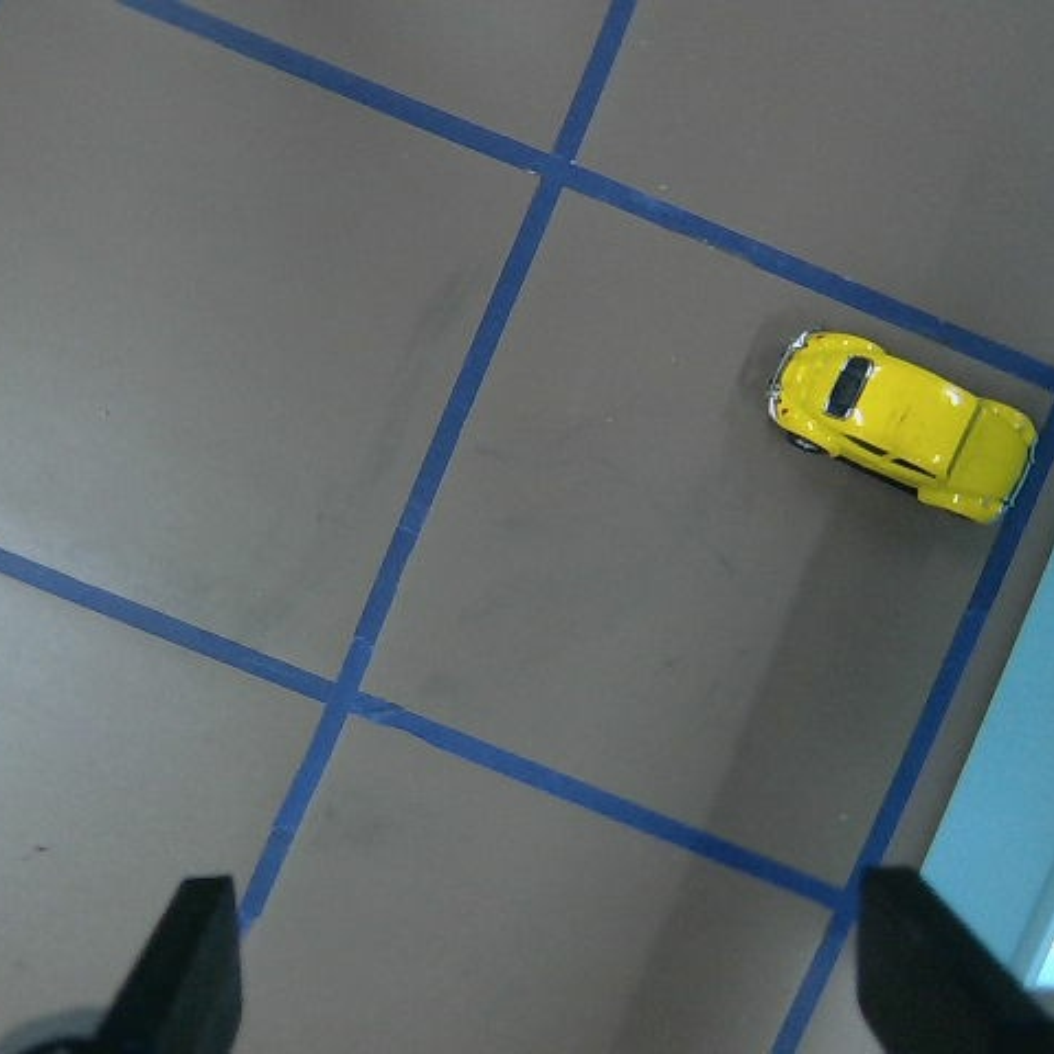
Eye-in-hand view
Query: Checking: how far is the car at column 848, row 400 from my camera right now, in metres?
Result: 0.402 metres
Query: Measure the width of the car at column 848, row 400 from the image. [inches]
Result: 1.7 inches
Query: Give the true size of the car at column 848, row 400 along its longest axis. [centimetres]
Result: 11.0 centimetres
